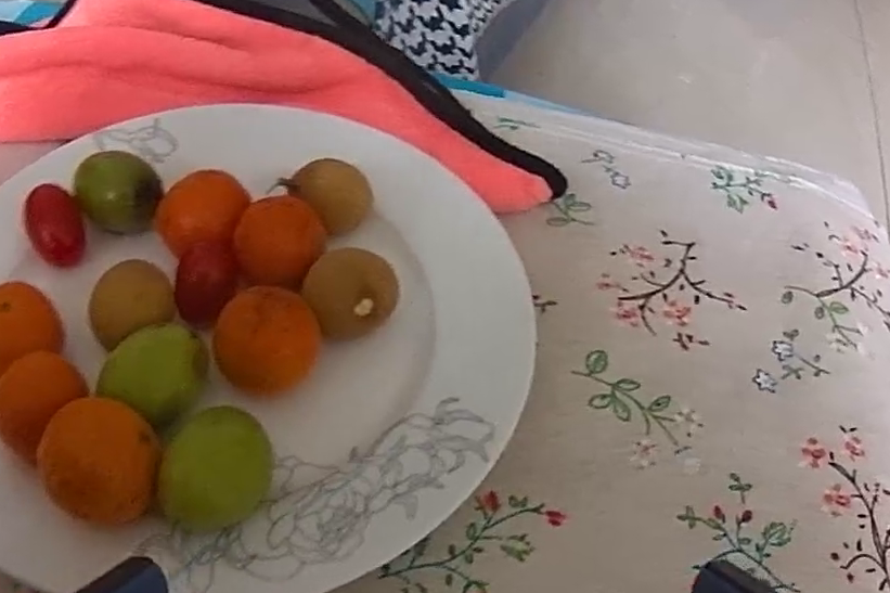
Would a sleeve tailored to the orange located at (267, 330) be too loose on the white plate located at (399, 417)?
No.
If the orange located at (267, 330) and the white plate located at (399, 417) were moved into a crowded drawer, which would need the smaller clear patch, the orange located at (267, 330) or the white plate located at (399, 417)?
The orange.
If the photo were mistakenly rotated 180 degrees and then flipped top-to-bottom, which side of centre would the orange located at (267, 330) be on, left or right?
Right.
